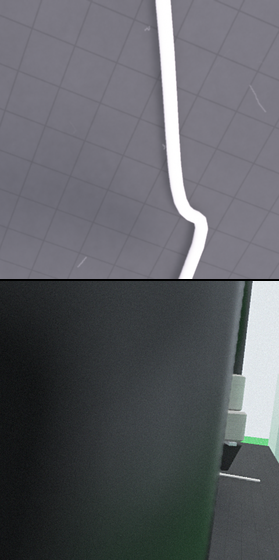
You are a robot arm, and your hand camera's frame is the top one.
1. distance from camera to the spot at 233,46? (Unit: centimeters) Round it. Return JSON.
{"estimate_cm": 16}
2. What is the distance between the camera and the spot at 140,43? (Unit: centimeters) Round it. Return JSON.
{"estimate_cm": 15}
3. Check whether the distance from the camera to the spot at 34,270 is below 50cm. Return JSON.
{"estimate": true}
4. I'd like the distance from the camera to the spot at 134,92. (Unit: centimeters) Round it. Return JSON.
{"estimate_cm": 16}
